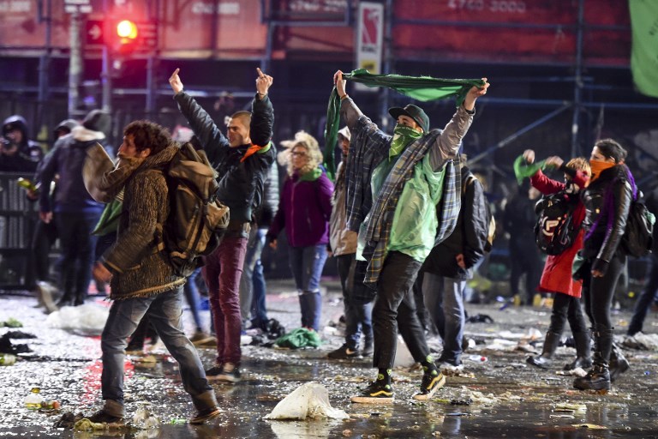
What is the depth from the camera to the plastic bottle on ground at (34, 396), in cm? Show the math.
Opposite edges: (33, 387), (33, 409)
True size parallel to the image plane ≈ 14.0 cm
Size in the image = 409 - 387 = 22 px
Focal length ≈ 2060 px
Distance from the camera = focal length · true size / size in the image = 2060 · 14.0 / 22 = 1310.9 cm
